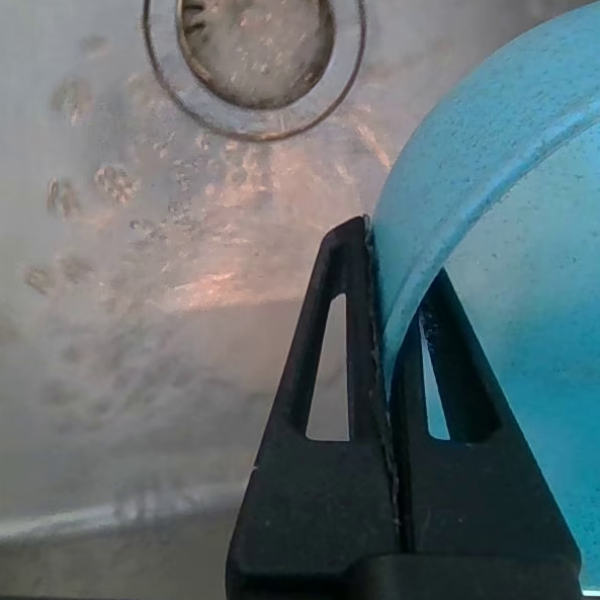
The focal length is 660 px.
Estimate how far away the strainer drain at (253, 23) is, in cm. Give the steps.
Actual size ≈ 11.7 cm
Edges: (145, 23), (363, 23)
Apparent size = 363 − 145 = 218 px
Depth = focal length × actual size ÷ apparent size = 660 × 11.7 ÷ 218 = 35.4 cm
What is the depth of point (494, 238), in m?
0.15
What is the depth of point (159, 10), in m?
0.33
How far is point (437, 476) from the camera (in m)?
0.08
